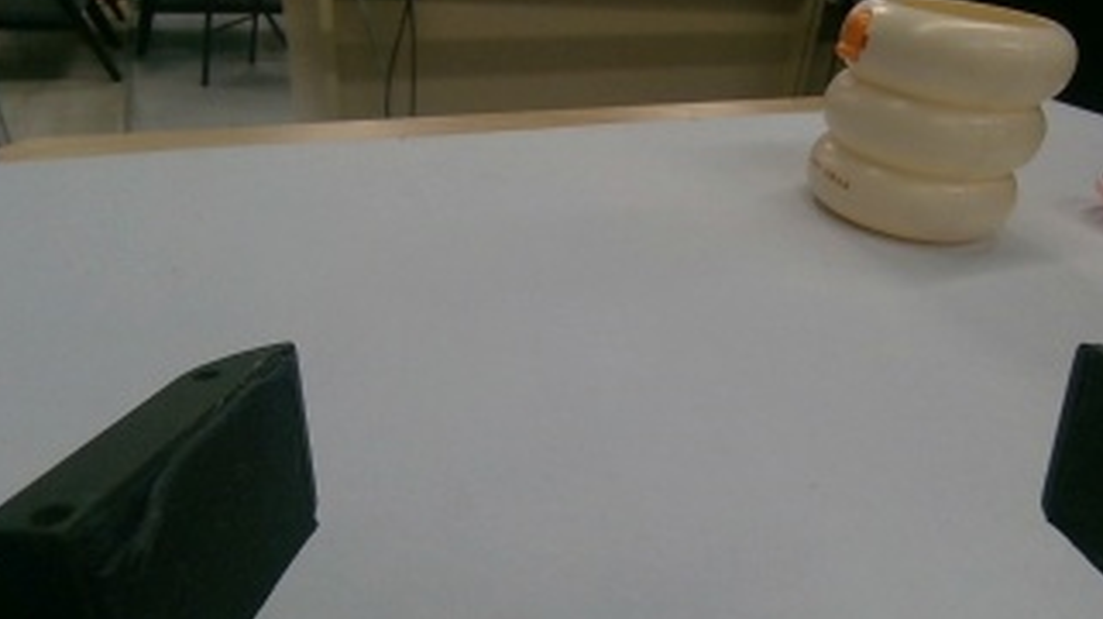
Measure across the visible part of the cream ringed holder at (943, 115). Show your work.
Real size ≈ 10.2 cm
Edge pixels: (825, 93), (1043, 144)
Size in the image = √((1043 − 825)² + (144 − 93)²) = 224 px
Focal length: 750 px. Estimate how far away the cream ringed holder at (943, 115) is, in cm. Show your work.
Depth = focal length × real size ÷ size in the image = 750 × 10.2 ÷ 224 = 34.2 cm
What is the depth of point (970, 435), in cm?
23.6
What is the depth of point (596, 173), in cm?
40.5
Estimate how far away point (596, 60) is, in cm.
170.7
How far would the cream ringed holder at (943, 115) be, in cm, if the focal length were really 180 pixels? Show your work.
Depth = focal length × real size ÷ size in the image = 180 × 10.2 ÷ 224 = 8.2 cm
